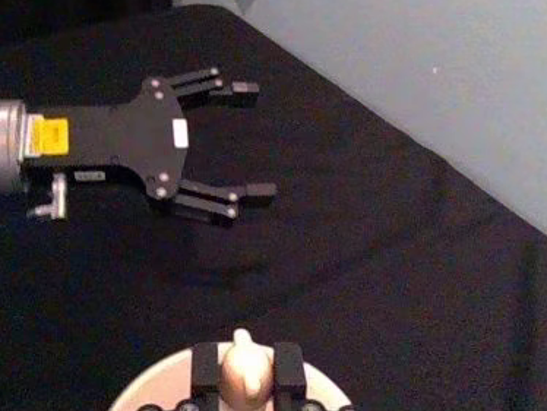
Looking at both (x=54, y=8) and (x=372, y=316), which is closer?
(x=372, y=316)

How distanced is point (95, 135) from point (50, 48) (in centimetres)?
43.8

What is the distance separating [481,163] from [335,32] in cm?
21.9

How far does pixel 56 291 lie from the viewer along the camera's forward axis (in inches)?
16.26

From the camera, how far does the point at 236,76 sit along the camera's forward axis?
661mm

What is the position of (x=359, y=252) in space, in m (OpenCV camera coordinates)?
(0.066, 0.036, 0.461)

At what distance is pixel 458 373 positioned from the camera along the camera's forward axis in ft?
1.26

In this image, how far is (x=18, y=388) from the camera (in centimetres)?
35.3

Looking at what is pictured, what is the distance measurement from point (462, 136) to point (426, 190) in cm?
6.3

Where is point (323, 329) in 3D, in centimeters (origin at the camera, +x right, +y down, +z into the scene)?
(3.4, 8.5, 40.4)

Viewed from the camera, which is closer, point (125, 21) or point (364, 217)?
point (364, 217)

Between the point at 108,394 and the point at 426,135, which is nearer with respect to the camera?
the point at 108,394

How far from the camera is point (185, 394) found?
0.30 meters

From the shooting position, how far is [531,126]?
47.1cm

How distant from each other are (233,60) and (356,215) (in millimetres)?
292

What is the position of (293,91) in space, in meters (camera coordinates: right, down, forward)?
(0.021, -0.127, 0.638)

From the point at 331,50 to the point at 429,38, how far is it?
146 mm

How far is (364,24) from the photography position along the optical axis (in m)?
0.59

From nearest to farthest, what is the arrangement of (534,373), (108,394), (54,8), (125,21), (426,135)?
(108,394)
(534,373)
(426,135)
(125,21)
(54,8)

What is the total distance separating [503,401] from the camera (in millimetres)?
372

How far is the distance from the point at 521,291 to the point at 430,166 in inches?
5.93

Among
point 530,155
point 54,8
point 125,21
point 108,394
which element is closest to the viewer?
point 108,394

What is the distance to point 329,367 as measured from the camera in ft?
1.25
